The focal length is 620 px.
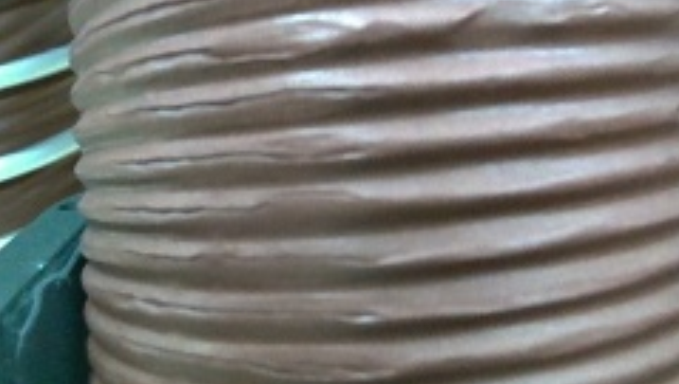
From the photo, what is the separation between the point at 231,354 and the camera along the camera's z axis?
0.06 meters

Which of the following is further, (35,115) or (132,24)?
(35,115)

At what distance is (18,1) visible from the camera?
10.0 centimetres

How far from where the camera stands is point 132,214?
0.06 metres

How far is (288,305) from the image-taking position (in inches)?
2.17

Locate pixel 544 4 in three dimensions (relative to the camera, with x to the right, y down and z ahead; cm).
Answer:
(1.8, -1.6, 5.4)

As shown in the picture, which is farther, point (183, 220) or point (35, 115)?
point (35, 115)

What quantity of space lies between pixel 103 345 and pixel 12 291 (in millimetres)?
11

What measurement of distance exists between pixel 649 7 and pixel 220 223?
0.147 feet

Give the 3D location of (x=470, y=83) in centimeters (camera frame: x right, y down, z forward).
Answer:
(1.1, -0.9, 5.3)

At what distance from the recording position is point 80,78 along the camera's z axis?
70 mm

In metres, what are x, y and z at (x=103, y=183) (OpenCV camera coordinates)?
(-0.026, -0.001, 0.067)

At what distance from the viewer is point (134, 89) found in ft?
0.20

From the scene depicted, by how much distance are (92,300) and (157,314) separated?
0.045 feet

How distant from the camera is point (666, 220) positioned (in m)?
0.06

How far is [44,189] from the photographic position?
0.361ft

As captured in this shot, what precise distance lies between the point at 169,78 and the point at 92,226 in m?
0.02

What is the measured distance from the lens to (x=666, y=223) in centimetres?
5.9

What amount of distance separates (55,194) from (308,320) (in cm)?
7.2

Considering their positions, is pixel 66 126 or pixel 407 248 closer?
pixel 407 248
